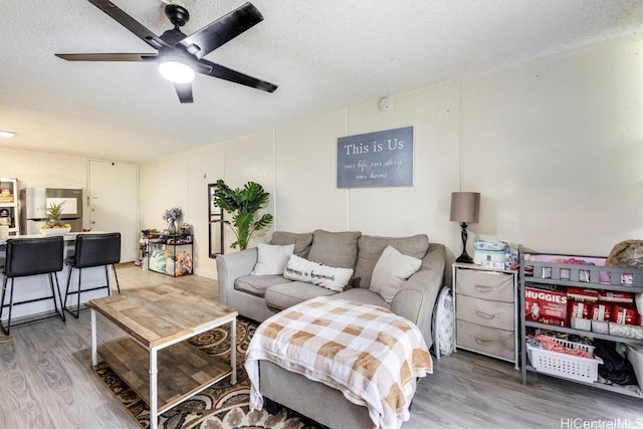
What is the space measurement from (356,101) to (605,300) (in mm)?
2724

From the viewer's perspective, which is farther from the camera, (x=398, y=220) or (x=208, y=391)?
(x=398, y=220)

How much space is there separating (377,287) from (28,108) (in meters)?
4.30

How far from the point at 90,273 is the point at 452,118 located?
4705 mm

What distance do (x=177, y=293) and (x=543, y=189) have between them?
3187 mm

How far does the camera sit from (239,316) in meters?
3.13

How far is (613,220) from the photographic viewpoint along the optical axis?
6.75 ft

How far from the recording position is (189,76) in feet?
5.99

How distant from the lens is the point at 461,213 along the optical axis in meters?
2.37

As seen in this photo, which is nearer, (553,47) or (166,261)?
(553,47)

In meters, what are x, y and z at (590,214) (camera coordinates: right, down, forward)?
(2.06, 0.00, 2.13)

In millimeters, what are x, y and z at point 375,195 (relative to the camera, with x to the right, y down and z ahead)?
(612, -218, 3166)

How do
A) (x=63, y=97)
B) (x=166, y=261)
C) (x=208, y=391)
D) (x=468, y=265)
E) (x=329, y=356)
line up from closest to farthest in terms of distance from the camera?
(x=329, y=356) → (x=208, y=391) → (x=468, y=265) → (x=63, y=97) → (x=166, y=261)

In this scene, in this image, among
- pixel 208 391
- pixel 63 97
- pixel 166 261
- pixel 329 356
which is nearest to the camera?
pixel 329 356

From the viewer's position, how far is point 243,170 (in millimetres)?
4527

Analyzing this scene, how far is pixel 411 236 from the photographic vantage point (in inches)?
109

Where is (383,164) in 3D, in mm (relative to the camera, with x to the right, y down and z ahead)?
(685, -557, 3080)

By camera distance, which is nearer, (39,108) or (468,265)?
(468,265)

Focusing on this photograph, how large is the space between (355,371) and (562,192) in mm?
2203

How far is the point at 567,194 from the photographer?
7.25ft

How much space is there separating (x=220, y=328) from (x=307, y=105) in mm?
2637

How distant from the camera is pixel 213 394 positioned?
1.85 metres

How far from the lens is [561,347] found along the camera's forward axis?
6.21 feet
